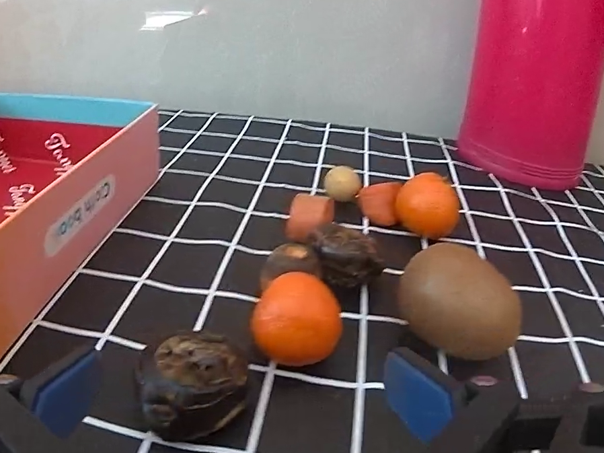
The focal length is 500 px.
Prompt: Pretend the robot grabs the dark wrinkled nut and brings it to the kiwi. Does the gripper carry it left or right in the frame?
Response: right

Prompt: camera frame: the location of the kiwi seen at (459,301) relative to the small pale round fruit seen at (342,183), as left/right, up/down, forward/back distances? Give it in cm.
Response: right: 2.5 cm, down: 6.5 cm and back: 14.2 cm

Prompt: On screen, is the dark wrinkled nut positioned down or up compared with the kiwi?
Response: down

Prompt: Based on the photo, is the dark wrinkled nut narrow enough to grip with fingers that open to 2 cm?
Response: no

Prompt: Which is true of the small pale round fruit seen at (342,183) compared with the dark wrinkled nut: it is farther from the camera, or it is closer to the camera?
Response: farther

